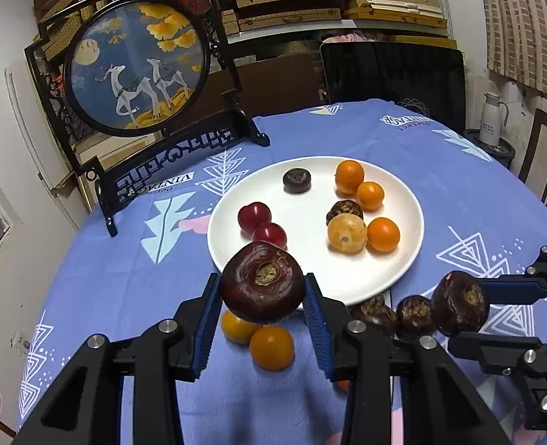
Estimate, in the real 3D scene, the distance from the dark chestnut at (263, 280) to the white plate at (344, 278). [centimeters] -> 15.0 cm
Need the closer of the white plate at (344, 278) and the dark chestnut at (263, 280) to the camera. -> The dark chestnut
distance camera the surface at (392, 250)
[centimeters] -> 24.4 cm
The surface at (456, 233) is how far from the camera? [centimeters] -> 24.7 cm
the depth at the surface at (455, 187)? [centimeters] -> 30.3 cm
